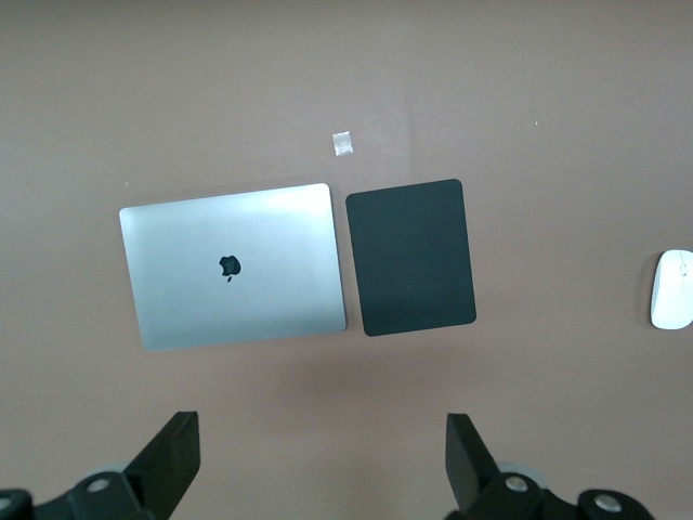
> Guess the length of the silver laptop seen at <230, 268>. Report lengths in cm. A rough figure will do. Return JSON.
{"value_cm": 30}
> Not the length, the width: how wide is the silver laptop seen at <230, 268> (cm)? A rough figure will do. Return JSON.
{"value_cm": 21}
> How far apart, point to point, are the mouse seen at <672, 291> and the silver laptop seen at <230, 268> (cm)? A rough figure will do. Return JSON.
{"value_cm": 62}
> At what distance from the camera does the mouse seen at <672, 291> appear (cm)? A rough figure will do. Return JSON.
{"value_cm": 57}
